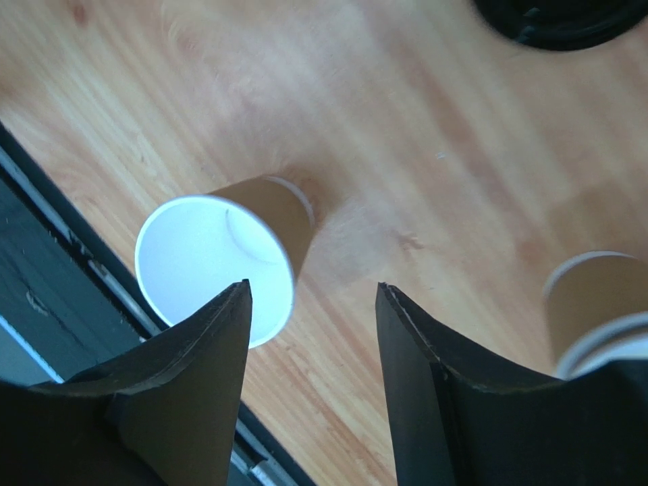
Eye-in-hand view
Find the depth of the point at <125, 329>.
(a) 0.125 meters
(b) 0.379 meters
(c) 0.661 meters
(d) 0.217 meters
b
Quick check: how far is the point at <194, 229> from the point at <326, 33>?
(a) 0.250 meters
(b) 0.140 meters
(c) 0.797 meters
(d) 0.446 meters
b
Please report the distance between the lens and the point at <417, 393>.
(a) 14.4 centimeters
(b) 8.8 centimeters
b
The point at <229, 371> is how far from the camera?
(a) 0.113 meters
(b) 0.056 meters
a
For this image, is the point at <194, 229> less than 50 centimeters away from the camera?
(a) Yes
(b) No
a
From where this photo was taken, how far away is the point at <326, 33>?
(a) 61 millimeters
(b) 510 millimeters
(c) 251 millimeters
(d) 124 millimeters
c
